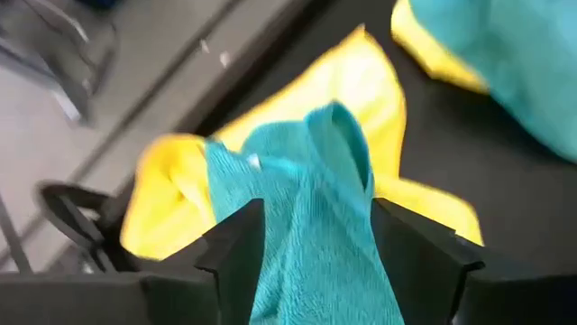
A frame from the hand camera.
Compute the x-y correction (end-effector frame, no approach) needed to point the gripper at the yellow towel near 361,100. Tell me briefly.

About 48 mm to the right and 23 mm up.

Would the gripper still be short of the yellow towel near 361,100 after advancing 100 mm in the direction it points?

Yes

